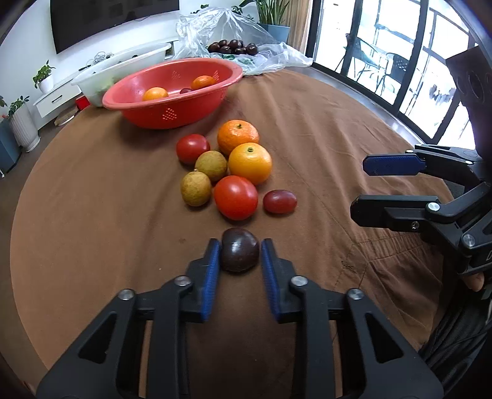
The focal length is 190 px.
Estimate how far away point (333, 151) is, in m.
0.203
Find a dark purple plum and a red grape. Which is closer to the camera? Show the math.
Dark purple plum: pixel (240, 254), depth ≈ 11.2 cm
Red grape: pixel (280, 201), depth ≈ 14.3 cm
Comparison: 11.2 < 14.3
Closer to the camera: dark purple plum
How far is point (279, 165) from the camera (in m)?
0.184
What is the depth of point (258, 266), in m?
0.125
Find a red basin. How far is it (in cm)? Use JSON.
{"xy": [172, 89], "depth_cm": 27.9}
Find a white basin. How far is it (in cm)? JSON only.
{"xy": [123, 67], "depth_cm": 21.6}
